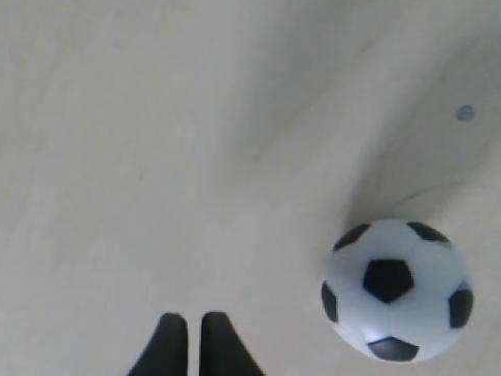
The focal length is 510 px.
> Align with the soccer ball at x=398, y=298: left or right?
right
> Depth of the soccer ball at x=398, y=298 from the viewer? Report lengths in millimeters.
111 mm
